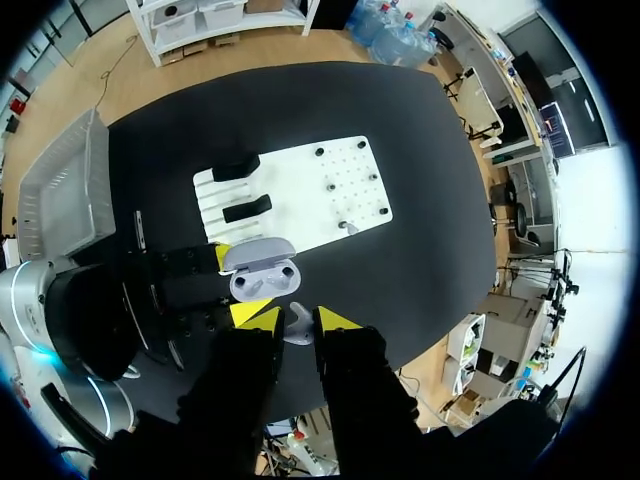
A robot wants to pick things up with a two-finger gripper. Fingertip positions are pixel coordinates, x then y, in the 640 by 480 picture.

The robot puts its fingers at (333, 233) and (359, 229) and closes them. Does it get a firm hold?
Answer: Yes

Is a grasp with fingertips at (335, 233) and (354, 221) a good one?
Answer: Yes

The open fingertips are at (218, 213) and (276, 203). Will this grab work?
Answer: Yes

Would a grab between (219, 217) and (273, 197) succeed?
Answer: Yes

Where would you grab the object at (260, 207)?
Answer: [[218, 217], [276, 205]]

